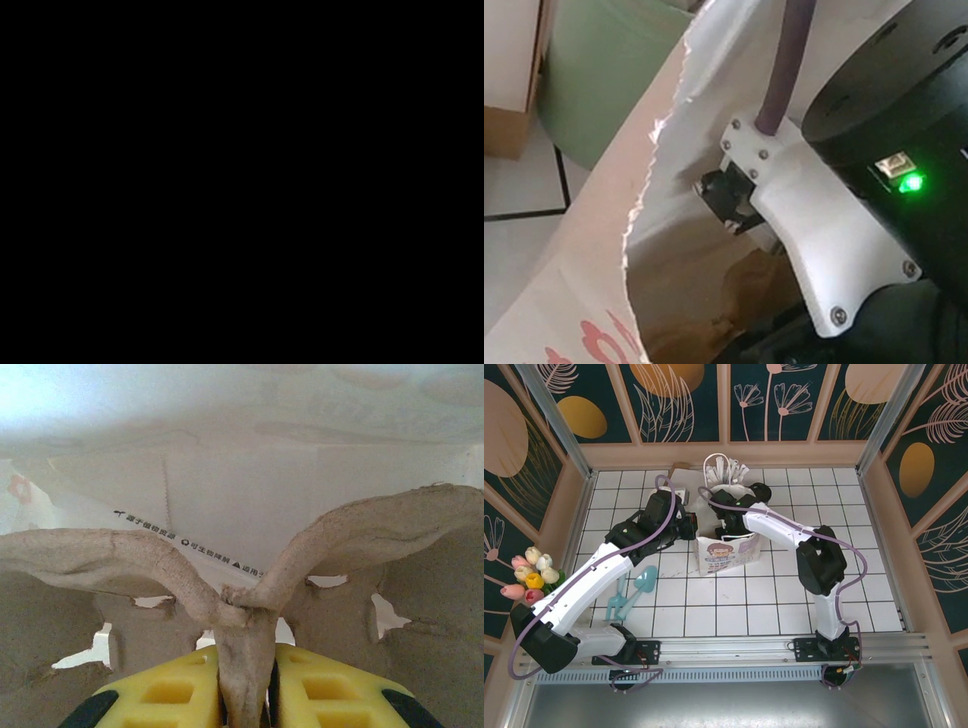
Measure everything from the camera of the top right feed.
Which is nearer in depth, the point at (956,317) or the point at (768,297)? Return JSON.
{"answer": "point at (956,317)"}
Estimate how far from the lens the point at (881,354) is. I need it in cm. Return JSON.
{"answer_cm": 17.8}
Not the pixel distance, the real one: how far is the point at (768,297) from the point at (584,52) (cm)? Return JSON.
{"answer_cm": 15.2}
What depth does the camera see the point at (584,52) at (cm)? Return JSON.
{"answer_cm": 30.4}
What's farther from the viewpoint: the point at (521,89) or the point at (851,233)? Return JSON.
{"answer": "point at (521,89)"}
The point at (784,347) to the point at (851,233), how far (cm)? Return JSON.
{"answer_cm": 4.5}
